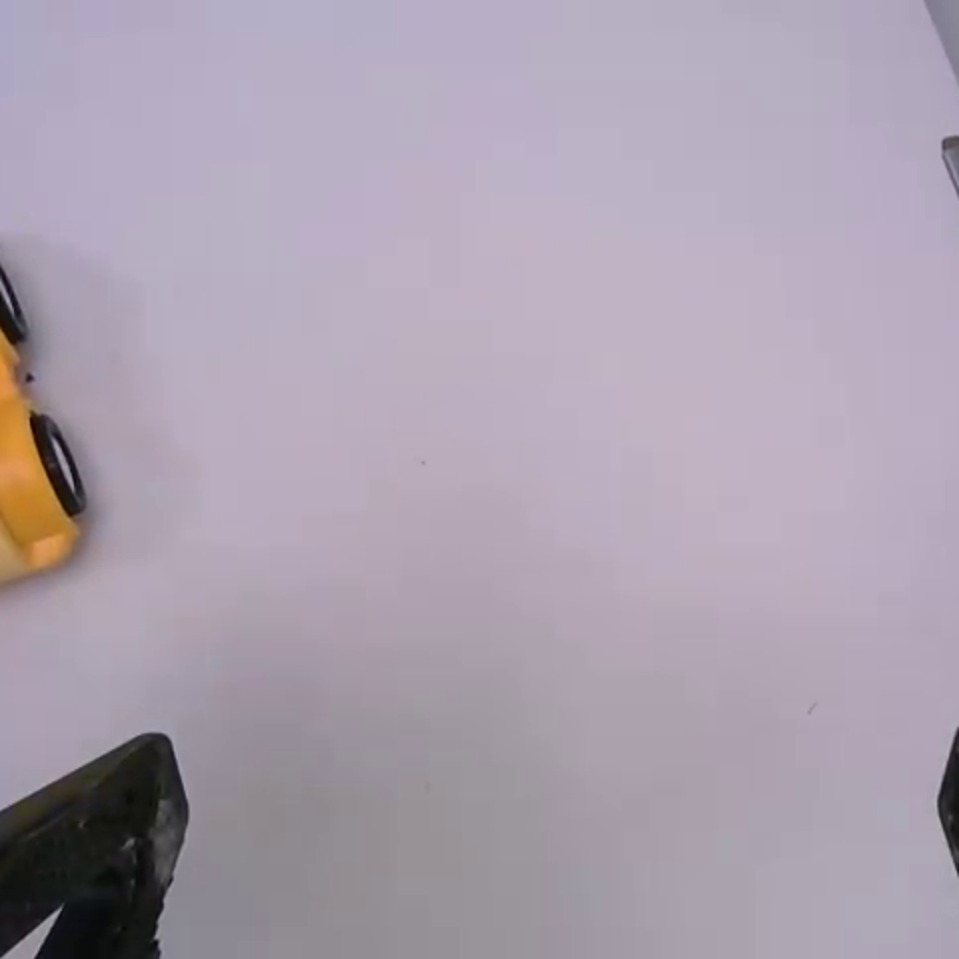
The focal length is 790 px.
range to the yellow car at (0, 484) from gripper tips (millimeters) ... 153
